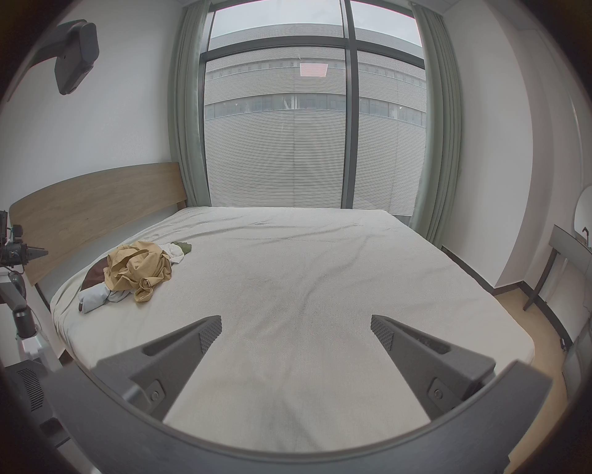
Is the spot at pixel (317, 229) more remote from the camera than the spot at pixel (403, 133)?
nope
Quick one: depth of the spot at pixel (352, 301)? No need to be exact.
about 422 millimetres
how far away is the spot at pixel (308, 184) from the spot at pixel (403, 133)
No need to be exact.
about 1026 millimetres
